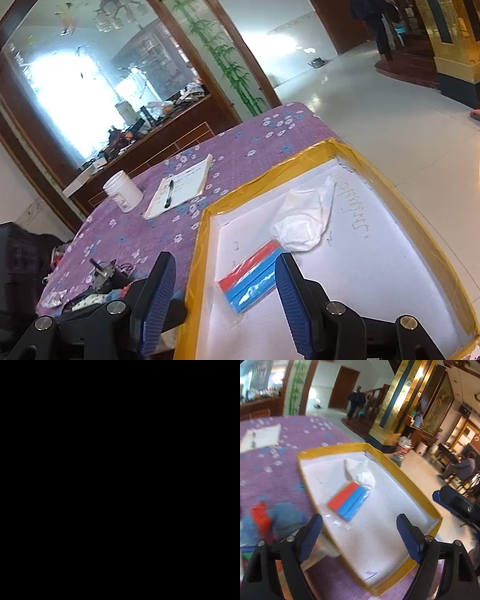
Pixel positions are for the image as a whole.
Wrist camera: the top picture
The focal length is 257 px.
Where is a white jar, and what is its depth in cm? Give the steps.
Location: (122, 191)
Opposite edges: (113, 201), (134, 183)
Span in the image = √((134 - 113)² + (201 - 183)²) = 28 px
Physical span ≈ 8.4 cm
Distance = focal length · physical span / span in the image = 257 · 8.4 / 28 = 77.1 cm
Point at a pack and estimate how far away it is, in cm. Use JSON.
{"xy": [253, 280], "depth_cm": 25.3}
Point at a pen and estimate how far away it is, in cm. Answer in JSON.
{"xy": [169, 196], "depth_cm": 63.7}
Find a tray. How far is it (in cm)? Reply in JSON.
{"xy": [199, 258], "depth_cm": 31.9}
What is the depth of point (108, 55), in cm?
133.0
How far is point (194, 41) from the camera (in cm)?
121.7
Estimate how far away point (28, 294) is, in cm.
12.4
